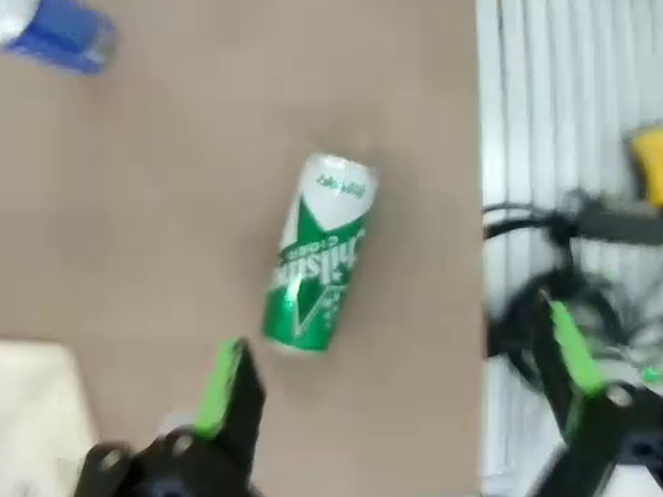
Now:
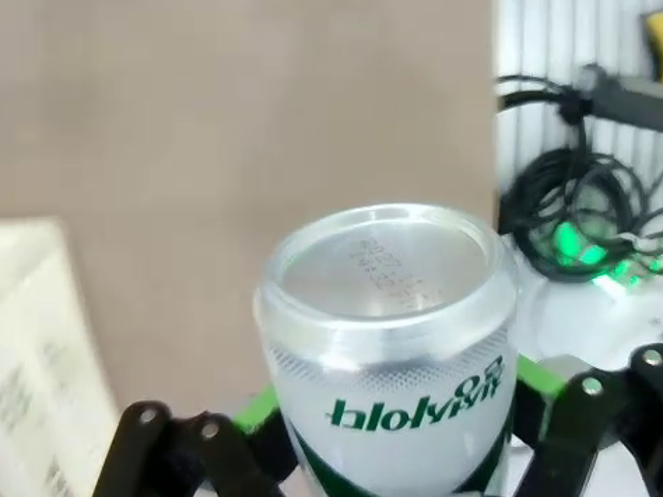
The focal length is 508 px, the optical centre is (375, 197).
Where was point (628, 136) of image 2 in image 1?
[615, 254]
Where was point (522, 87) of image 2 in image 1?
[509, 215]
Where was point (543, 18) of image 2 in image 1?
[528, 148]
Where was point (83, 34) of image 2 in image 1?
[94, 172]
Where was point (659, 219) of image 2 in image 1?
[650, 327]
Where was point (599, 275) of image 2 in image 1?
hidden
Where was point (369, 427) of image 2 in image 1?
out of view
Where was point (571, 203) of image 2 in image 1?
hidden
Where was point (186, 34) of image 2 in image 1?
[192, 179]
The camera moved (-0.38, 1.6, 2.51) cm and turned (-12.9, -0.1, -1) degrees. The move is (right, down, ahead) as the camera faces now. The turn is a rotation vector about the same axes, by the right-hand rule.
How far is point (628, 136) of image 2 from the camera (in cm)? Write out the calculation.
In image 1: (615, 254)
Lens distortion: too large to triangulate
Depth ≈ 51.6 cm
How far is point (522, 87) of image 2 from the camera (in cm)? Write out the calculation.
In image 1: (509, 215)
Lens distortion: too large to triangulate
Depth ≈ 49.2 cm
